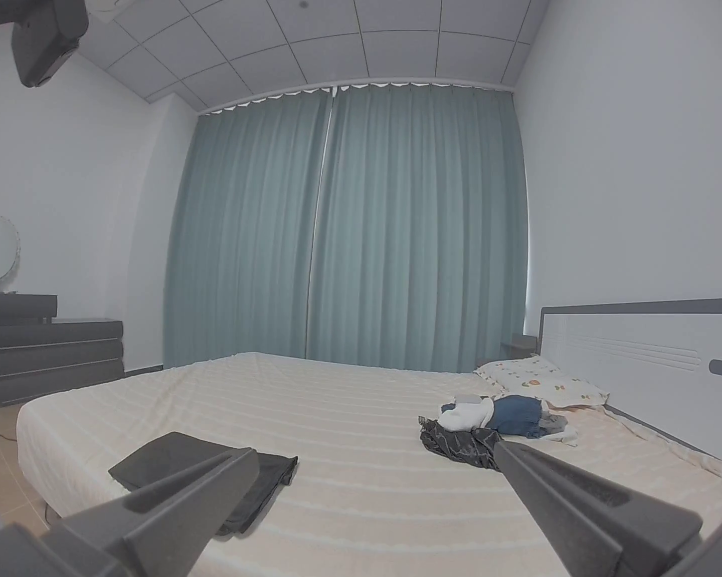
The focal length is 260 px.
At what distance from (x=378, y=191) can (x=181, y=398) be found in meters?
1.897

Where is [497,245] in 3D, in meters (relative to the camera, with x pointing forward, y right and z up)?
(1.859, 1.043, 0.347)

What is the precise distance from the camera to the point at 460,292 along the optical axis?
1.879m

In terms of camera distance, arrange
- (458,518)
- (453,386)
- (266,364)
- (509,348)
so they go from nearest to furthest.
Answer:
(458,518) → (453,386) → (266,364) → (509,348)

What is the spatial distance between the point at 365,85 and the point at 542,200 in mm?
1884

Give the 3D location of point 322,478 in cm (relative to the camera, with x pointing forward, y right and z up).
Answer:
(44.3, -8.1, -38.3)

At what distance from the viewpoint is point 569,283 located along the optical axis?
1.209 metres

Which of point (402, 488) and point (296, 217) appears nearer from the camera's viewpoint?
point (402, 488)

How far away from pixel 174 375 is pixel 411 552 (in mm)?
1157

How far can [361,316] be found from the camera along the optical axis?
1985 mm

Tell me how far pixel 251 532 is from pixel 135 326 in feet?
8.425

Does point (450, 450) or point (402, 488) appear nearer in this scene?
point (402, 488)

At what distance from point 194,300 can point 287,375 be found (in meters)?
1.612

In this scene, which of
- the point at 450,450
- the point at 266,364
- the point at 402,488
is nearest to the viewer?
the point at 402,488

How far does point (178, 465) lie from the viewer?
37.7 cm

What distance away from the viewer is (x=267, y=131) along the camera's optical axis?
2.289 meters

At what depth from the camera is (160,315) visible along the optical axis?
2245 millimetres

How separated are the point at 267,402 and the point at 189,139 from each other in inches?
120.30

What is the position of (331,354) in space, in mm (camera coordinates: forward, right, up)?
(1992, -236, -518)

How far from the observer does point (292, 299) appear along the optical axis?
2.084 meters

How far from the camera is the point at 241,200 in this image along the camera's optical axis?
2.255 m

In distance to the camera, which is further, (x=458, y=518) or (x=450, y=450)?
(x=450, y=450)

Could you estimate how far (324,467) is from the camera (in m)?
0.486
